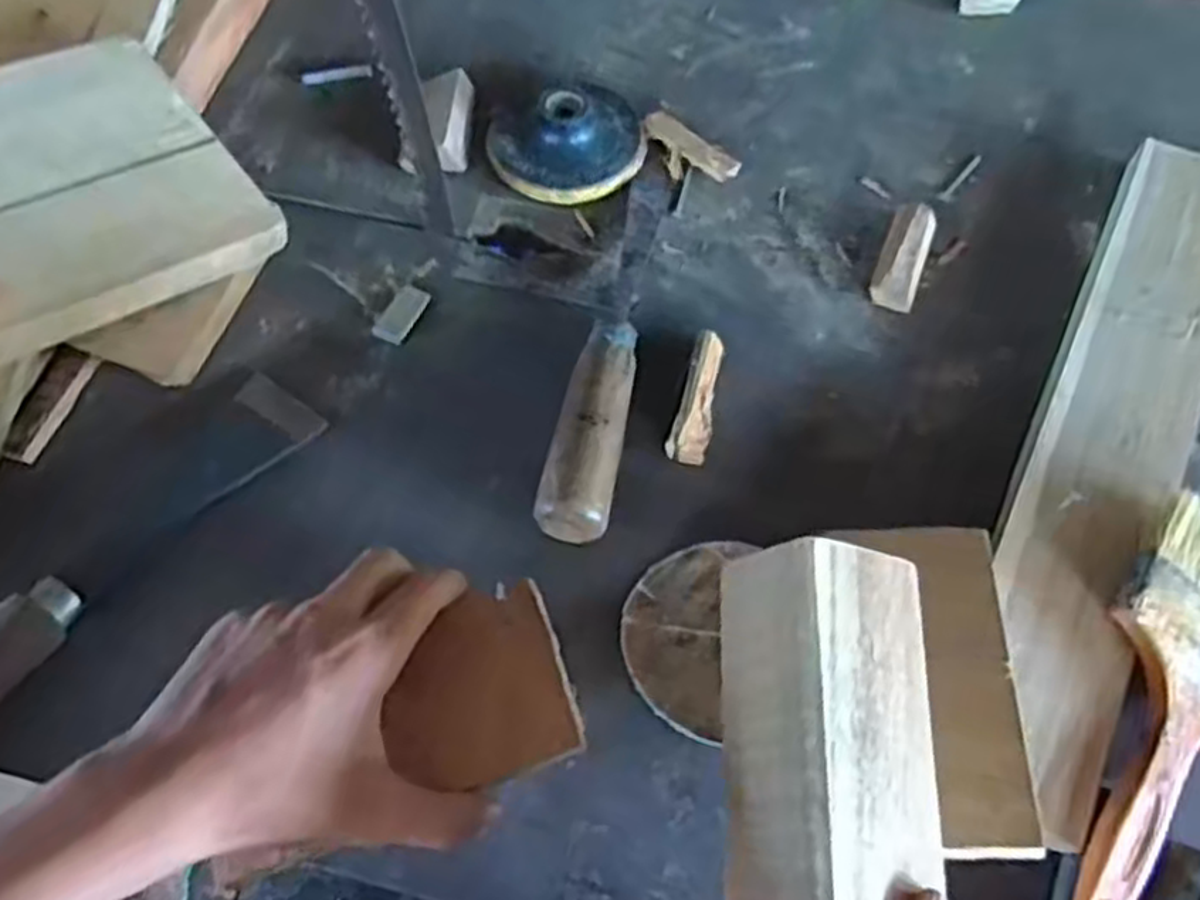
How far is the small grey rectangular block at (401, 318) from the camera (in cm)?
49.5
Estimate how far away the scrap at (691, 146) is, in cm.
54.6
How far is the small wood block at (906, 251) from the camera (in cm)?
50.9
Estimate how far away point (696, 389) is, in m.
0.457
